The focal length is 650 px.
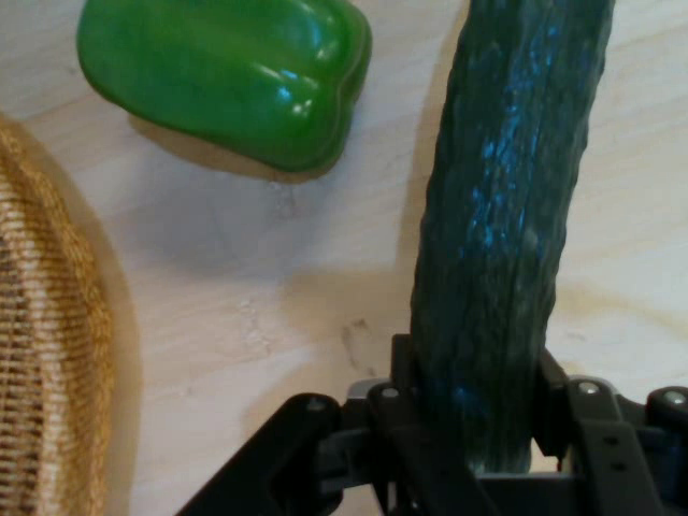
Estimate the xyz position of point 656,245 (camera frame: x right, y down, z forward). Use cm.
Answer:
(11.0, -0.4, 23.2)

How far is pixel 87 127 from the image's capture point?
10.52 inches

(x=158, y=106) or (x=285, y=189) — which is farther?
(x=285, y=189)

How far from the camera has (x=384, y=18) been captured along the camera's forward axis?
0.804ft

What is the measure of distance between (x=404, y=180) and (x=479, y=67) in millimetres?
93

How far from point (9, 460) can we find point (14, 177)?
13.0 cm

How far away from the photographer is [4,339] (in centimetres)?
26.8

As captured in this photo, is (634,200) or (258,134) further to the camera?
(634,200)

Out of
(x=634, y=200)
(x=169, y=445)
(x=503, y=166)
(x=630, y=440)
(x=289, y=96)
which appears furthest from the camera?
(x=169, y=445)

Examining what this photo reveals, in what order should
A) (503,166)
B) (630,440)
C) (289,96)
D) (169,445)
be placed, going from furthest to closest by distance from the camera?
(169,445), (289,96), (503,166), (630,440)

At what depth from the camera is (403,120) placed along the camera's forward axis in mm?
245

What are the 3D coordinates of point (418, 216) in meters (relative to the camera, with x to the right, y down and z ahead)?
(0.028, -0.015, 0.245)

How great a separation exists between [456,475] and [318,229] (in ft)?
0.525

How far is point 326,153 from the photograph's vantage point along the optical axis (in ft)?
0.721

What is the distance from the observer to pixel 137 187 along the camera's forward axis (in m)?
0.264

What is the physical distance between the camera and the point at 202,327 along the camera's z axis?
0.856 ft

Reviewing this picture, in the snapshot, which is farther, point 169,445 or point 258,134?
point 169,445

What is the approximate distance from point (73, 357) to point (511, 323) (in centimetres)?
12.7

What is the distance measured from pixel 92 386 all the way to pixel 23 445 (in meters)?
0.087

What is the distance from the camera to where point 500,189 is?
0.152 meters

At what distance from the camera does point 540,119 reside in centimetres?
15.1

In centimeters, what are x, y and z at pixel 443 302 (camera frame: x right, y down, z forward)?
(2.4, 1.1, 15.8)

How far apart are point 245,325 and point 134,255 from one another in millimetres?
54
